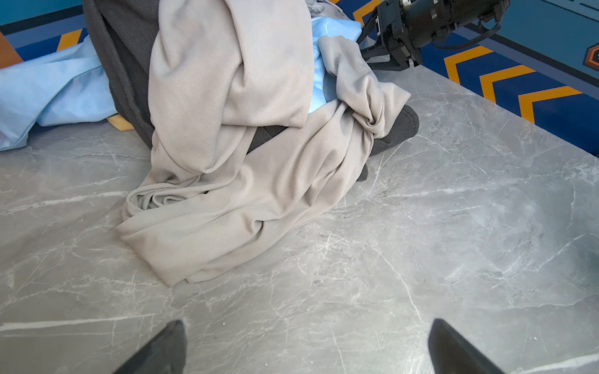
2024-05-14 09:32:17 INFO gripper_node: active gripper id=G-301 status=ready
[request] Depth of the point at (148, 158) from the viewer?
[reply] 13.2 inches
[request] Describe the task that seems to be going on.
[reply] A robot seems to be handling a pile of clothes or cloths, perhaps to sort or fold them.
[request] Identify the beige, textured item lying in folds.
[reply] It is a piece of beige fabric, possibly a garment.
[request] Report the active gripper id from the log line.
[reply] The active gripper id is G-301.
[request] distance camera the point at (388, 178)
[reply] 13.8 inches
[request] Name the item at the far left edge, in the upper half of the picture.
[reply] Light blue cloth
